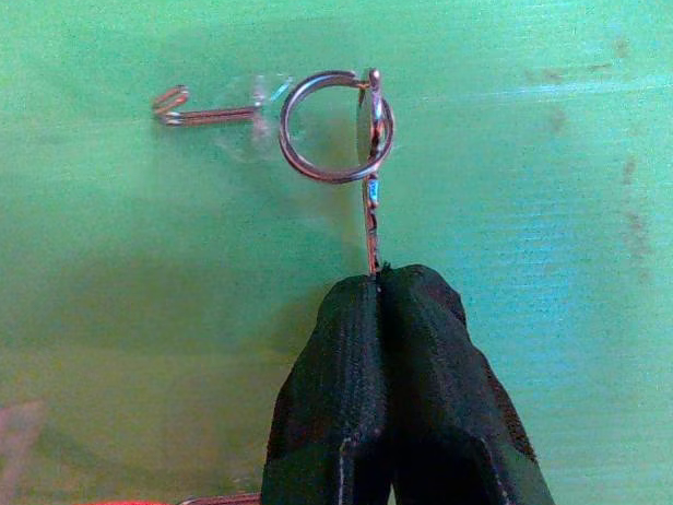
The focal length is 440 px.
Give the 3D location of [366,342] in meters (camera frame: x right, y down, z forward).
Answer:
(0.005, 0.014, 0.070)

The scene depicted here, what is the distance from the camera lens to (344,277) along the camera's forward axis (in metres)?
0.105

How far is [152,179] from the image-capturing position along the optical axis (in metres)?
0.108

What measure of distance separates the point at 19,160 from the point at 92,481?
0.260ft

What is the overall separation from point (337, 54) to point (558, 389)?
9.7cm

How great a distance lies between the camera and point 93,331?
0.351 ft

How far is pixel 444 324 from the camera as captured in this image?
0.074 m

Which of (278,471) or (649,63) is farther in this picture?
(649,63)

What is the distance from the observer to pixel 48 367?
10.7cm

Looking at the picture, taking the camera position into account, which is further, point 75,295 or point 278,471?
point 75,295

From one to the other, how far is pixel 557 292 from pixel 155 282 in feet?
0.318

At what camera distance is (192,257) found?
10.7cm

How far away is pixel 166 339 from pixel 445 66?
9.6 centimetres

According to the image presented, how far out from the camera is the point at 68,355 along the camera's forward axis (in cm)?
10.7

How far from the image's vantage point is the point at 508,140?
108 mm

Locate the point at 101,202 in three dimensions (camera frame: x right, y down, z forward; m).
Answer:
(-0.058, -0.012, 0.109)

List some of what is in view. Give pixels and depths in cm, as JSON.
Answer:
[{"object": "hook", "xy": [203, 113], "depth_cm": 10.9}, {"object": "keys", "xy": [370, 212], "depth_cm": 10.5}]
